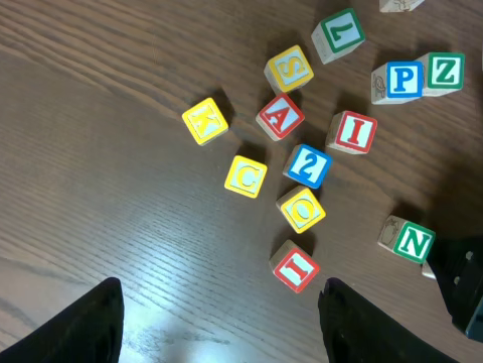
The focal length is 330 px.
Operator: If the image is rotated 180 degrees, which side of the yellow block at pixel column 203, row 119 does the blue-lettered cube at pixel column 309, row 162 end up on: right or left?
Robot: left
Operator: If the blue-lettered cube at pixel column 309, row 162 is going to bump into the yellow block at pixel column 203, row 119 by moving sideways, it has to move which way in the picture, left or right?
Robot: left
